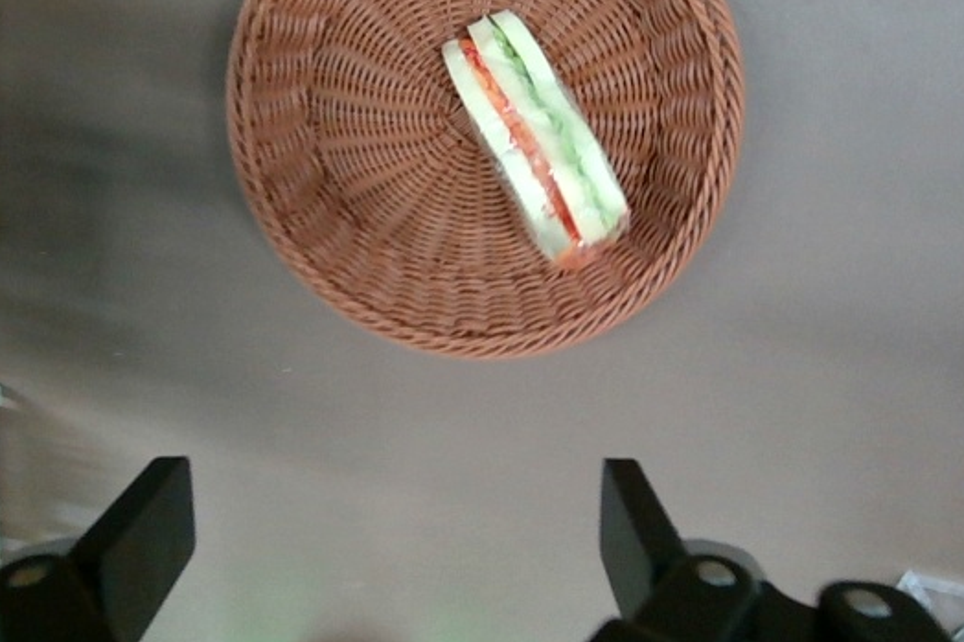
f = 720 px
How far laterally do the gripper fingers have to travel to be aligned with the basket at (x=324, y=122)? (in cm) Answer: Should be 7.0 cm to the left.
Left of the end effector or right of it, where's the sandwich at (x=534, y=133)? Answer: From what I can see, right.
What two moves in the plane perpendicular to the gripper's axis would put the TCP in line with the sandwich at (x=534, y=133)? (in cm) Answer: It's 5.4 cm to the right and 7.3 cm up.
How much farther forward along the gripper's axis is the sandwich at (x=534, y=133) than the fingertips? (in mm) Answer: 219 mm more.
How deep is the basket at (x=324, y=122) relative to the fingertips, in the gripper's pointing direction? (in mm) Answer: About 312 mm along the axis.
